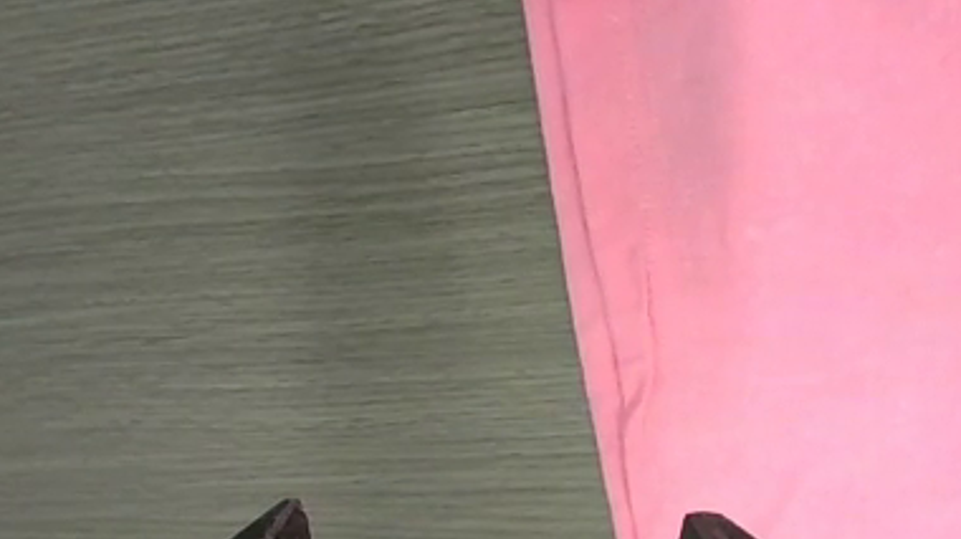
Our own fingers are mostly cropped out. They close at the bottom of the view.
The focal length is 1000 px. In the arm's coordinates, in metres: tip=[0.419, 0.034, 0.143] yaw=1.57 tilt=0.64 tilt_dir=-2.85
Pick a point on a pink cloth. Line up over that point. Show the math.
Pink cloth: at (934, 87)
Going straight down, the gripper lands at: (606, 346)
Error right in the picture ≈ 0.078 m
Error up in the picture ≈ 0.067 m
Picture right, in the arm's axes = (cos(yaw), sin(yaw)) = (cos(1.57), sin(1.57)) = (0.001, 1.000)
Picture up, in the arm's axes = (-sin(yaw), cos(yaw)) = (-1.000, 0.001)
Move = error right × picture right + error up × picture up = 0.078 × (0.001, 1.000) + 0.067 × (-1.000, 0.001) = (-0.067, 0.078) m
Goal = tip + move = (0.419, 0.034) + (-0.067, 0.078) = (0.352, 0.112) m
Distance to move = √((-0.067)² + 0.078²) = 0.103 m
Lined up before the move (within 0.02 m)? 0.103 ≥ 0.02, so no
